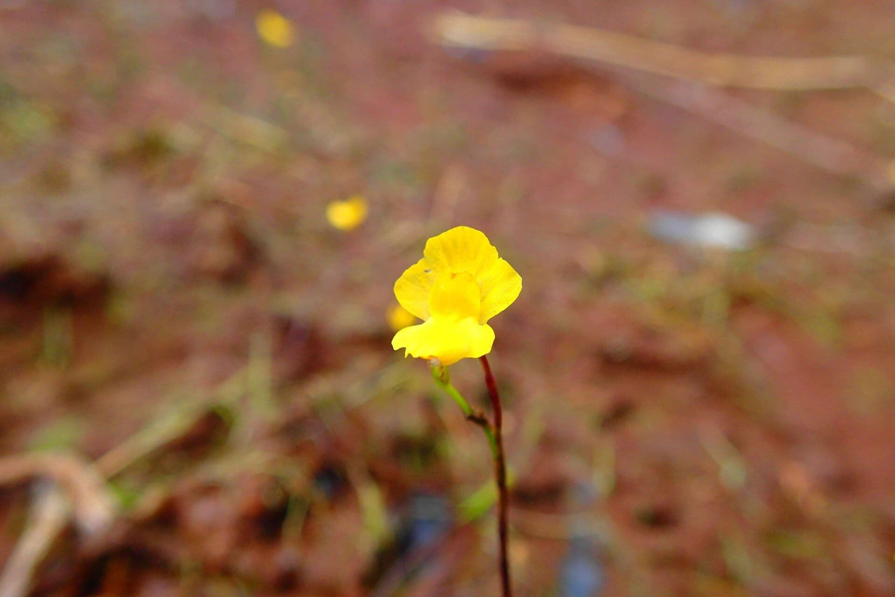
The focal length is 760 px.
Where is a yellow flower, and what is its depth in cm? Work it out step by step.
Position in the image: (455, 297)
Opposite edges: (424, 358), (483, 234)
Apparent size = √((483 - 424)² + (358 - 234)²) = 137 px
Physical size ≈ 1.3 cm
Distance from the camera = focal length × physical size / apparent size = 760 × 1.3 / 137 = 7.2 cm
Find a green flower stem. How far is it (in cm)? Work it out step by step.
Position in the image: (464, 405)
Opposite edges: (431, 363), (497, 453)
Apparent size = √((497 - 431)² + (453 - 363)²) = 112 px
Physical size ≈ 1.1 cm
Distance from the camera = focal length × physical size / apparent size = 760 × 1.1 / 112 = 7.5 cm
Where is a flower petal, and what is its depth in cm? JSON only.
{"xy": [446, 340], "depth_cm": 7.0}
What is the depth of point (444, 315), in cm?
7.4
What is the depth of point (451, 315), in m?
0.074
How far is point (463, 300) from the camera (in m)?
0.074
